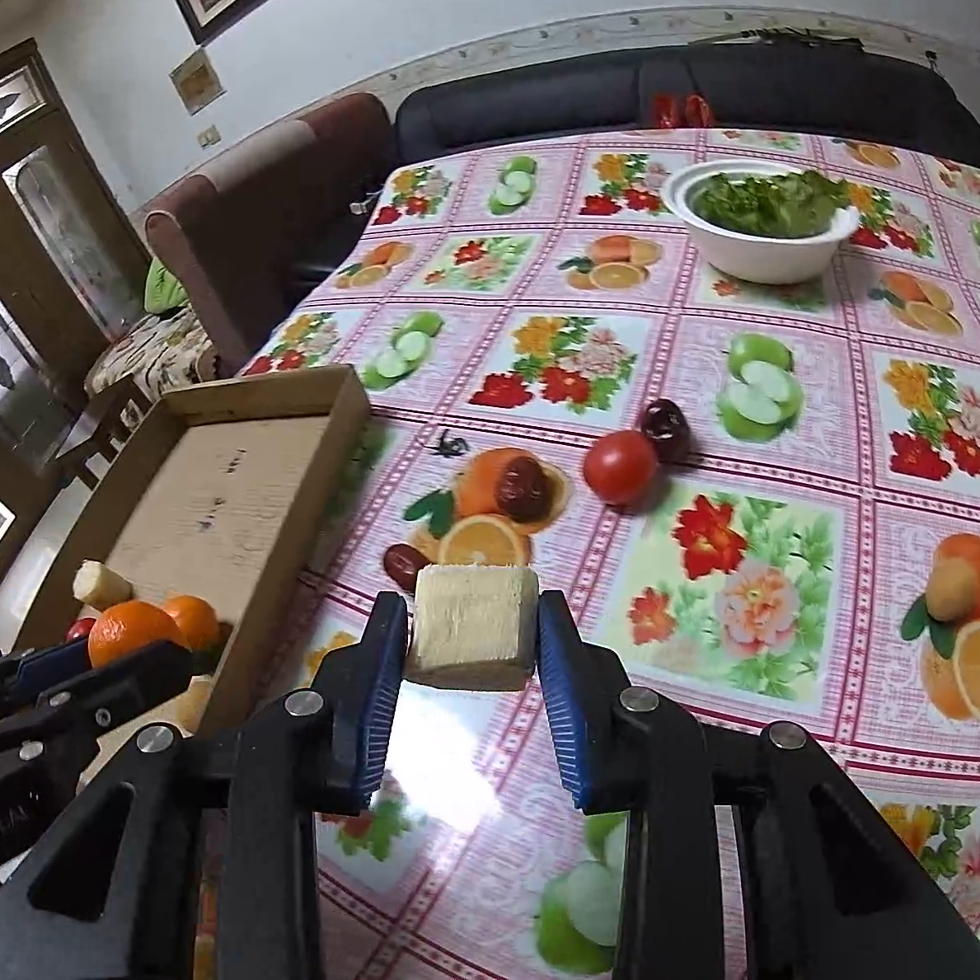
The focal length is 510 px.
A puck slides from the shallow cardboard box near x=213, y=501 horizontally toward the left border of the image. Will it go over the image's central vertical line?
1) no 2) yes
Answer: 1
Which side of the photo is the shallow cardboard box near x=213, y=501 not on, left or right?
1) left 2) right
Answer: 2
